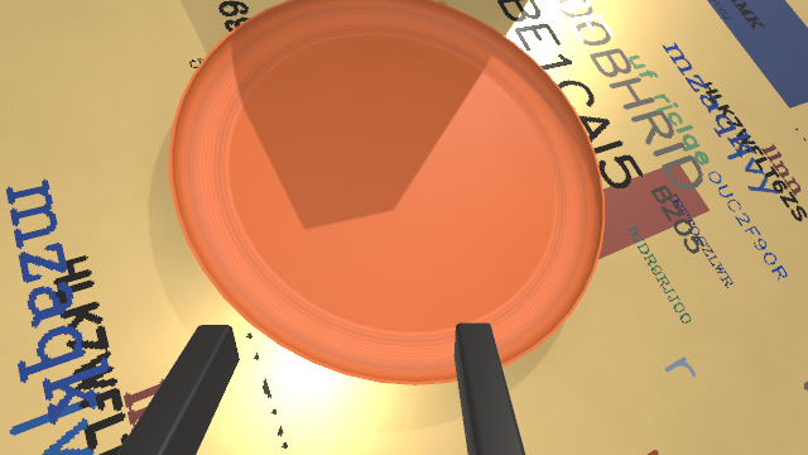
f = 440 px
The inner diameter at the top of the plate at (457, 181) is 16.9cm.
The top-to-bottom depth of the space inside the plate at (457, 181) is 0.9cm.
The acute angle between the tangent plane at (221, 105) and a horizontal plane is 17°.
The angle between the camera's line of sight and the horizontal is 64°.
